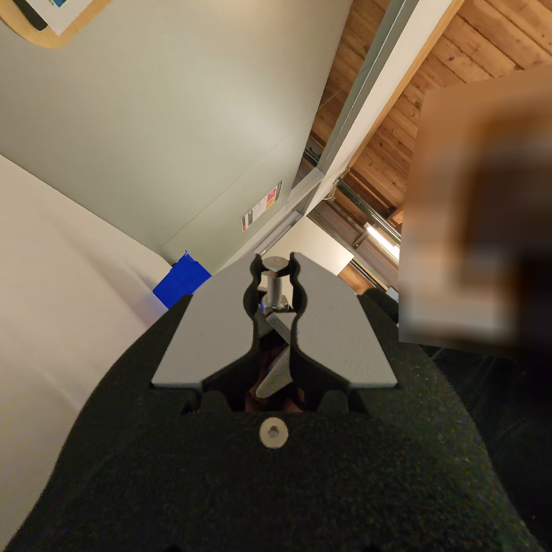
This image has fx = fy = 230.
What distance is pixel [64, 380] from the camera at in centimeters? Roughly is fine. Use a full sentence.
Relative to the camera, pixel [64, 380] sits at a depth of 13 centimetres.
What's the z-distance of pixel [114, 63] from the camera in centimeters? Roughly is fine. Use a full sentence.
The z-distance from the camera to pixel [114, 63] is 43 centimetres.
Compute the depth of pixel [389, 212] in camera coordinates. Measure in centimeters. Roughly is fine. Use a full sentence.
Looking through the camera, pixel [389, 212] is about 362 centimetres away.
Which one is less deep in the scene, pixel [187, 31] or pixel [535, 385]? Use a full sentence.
Of pixel [187, 31] and pixel [535, 385], the lower depth value goes to pixel [535, 385].
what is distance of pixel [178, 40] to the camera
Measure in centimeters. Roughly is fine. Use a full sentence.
The image puts pixel [178, 40] at a depth of 48 centimetres.
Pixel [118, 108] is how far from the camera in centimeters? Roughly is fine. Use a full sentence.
Pixel [118, 108] has a depth from the camera of 49 centimetres.
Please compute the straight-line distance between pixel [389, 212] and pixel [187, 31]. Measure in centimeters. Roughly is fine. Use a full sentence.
As the crow flies, pixel [389, 212] to pixel [187, 31] is 373 centimetres.
